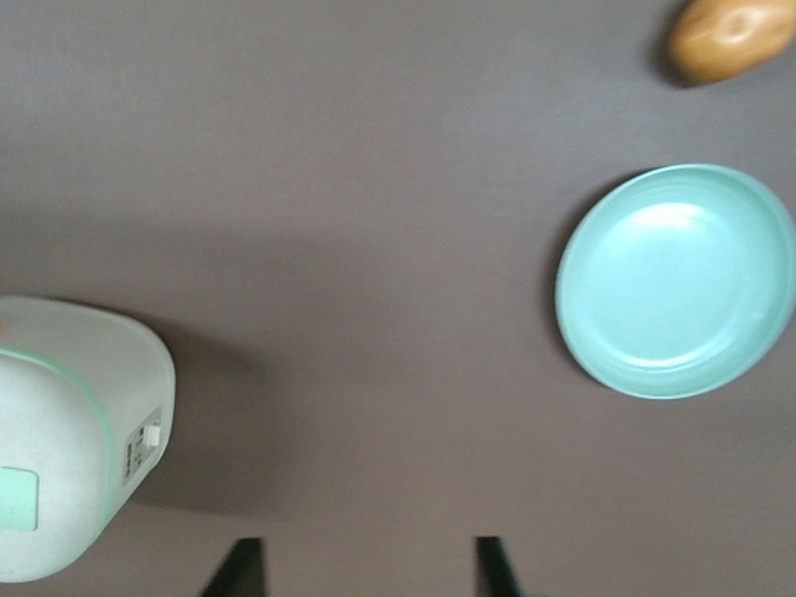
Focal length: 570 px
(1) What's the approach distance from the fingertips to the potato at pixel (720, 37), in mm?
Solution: 270 mm.
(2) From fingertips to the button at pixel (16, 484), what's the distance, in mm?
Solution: 304 mm.
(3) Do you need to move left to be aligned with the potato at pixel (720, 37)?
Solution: No.
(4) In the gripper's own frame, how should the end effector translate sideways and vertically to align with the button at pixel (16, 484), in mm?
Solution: 235 mm to the left, then 53 mm down.
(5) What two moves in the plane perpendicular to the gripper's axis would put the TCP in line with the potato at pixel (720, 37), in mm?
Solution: 226 mm to the right, then 242 mm up.
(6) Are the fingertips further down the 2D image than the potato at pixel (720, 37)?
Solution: Yes.
